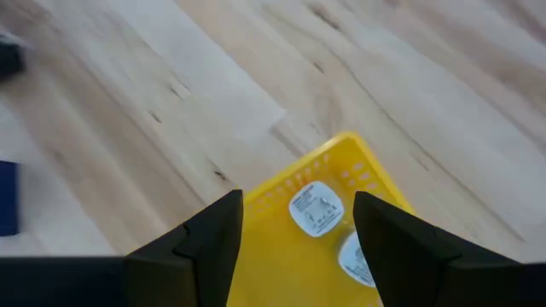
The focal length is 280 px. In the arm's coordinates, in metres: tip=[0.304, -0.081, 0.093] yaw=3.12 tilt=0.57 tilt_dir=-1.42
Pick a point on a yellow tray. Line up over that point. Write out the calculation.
Yellow tray: at (288, 274)
Going straight down, the gripper lands at: (302, 206)
Error right in the image ≈ -0.011 m
Error up in the image ≈ -0.048 m
Image right, in the arm's axes = (cos(yaw), sin(yaw)) = (cos(3.12), sin(3.12)) = (-1.000, 0.022)
Image up, in the arm's axes = (-sin(yaw), cos(yaw)) = (-0.022, -1.000)
Move = error right × image right + error up × image up = -0.011 × (-1.000, 0.022) + (-0.048) × (-0.022, -1.000) = (0.012, 0.048) m
New position = tip + move = (0.304, -0.081) + (0.012, 0.048) = (0.316, -0.033) m
Distance to move = √(0.012² + 0.048²) = 0.049 m
Lined up to begin with (within 0.02 m)? 0.049 ≥ 0.02, so no
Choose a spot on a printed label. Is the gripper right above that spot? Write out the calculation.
Printed label: at (317, 210)
Going straight down, the gripper lands at: (302, 206)
Error right in the image ≈ 0.010 m
Error up in the image ≈ -0.003 m
Image right, in the arm's axes = (cos(yaw), sin(yaw)) = (cos(3.12), sin(3.12)) = (-1.000, 0.022)
Image up, in the arm's axes = (-sin(yaw), cos(yaw)) = (-0.022, -1.000)
Move = error right × image right + error up × image up = 0.010 × (-1.000, 0.022) + (-0.003) × (-0.022, -1.000) = (-0.010, 0.003) m
New position = tip + move = (0.304, -0.081) + (-0.010, 0.003) = (0.294, -0.078) m
Distance to move = √((-0.010)² + 0.003²) = 0.010 m
Lined up (within 0.02 m)? 0.010 < 0.02, so yes
